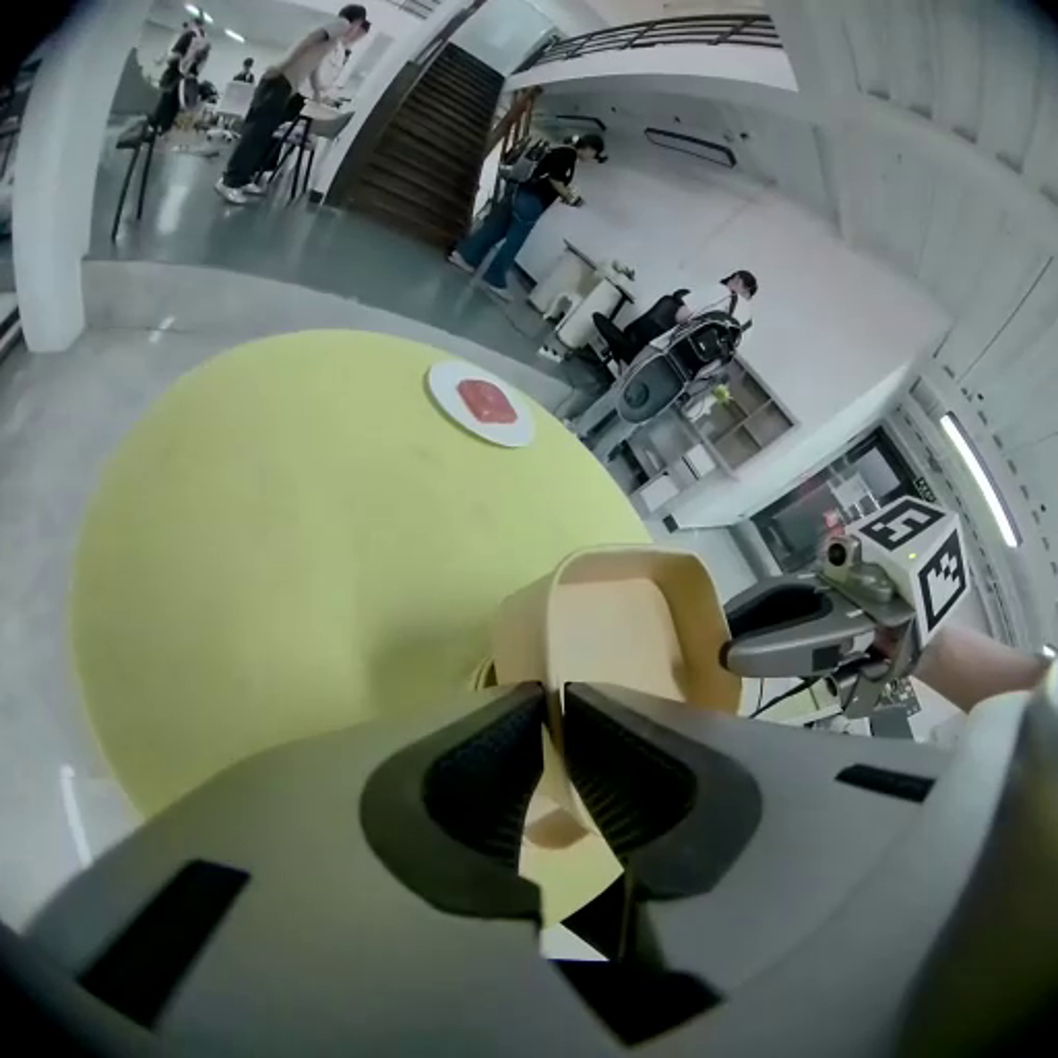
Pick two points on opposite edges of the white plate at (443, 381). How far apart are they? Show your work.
Physical size ~ 15.3 cm
Opposite edges: (429, 369), (533, 438)
Apparent size = sqrt((533 - 429)**2 + (438 - 369)**2) = 125 px
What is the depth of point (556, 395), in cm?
205.5
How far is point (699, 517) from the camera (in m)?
2.543
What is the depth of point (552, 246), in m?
3.258
